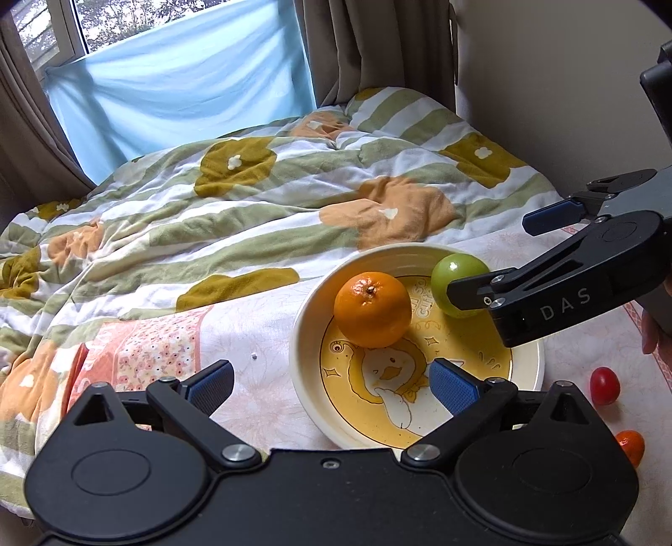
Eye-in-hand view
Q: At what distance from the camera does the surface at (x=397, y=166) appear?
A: 0.725 metres
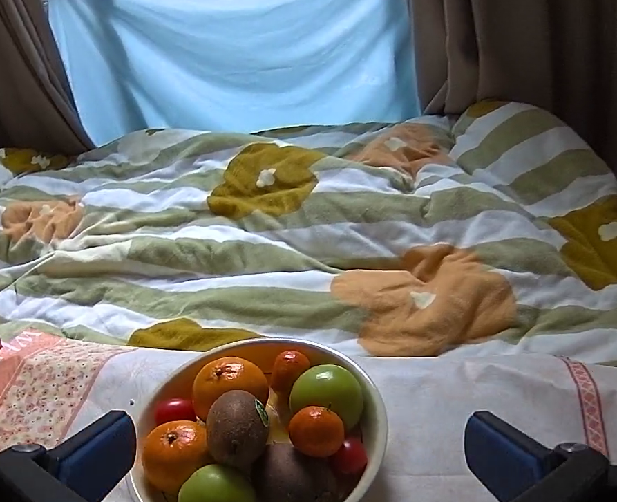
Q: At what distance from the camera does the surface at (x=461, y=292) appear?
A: 0.755 metres
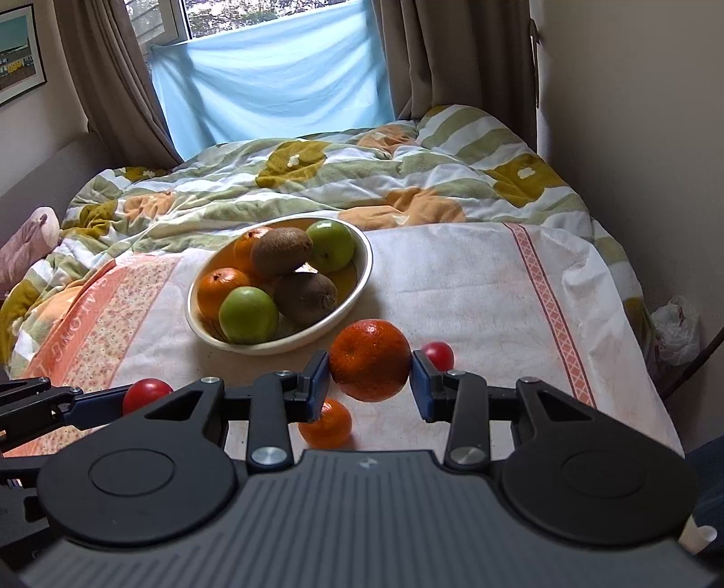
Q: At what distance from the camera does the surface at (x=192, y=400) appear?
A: 0.079 metres
